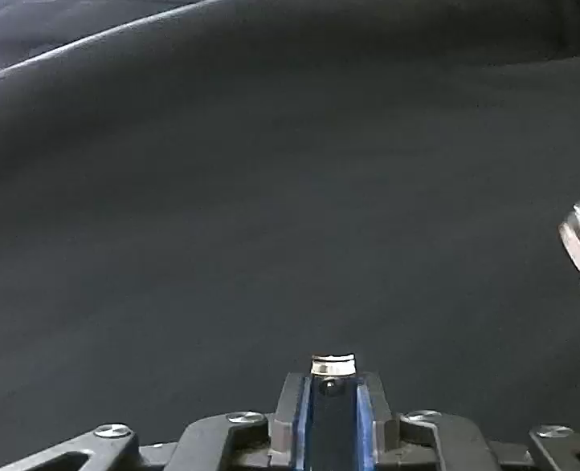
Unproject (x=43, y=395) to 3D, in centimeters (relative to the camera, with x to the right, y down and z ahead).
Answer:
(-9.0, 5.7, 20.1)

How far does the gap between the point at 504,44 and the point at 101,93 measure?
23.3 centimetres

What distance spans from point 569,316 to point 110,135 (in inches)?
8.57

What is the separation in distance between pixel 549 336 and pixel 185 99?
7.64 inches

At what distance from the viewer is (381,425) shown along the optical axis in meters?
0.105

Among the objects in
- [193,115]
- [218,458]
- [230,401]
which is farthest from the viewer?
[193,115]

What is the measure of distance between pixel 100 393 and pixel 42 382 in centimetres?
2.3

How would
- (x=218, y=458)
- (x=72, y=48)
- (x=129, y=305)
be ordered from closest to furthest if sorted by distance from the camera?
1. (x=218, y=458)
2. (x=129, y=305)
3. (x=72, y=48)

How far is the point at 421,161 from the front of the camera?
0.285 meters

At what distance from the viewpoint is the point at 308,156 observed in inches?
11.11

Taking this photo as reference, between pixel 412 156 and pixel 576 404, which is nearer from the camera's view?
pixel 576 404

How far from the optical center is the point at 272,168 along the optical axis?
0.276m

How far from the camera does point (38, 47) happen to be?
32.6 centimetres

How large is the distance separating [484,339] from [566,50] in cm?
23.0

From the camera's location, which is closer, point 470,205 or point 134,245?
point 134,245

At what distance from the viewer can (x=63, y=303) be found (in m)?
0.226

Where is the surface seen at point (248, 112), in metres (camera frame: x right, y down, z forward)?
(-0.020, -0.059, 0.288)

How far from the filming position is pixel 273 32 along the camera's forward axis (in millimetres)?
288

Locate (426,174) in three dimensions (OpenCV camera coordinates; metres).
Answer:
(0.064, -0.029, 0.280)

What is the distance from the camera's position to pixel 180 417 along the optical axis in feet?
0.654

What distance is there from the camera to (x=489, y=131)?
302 millimetres

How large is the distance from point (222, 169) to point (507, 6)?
0.203 metres
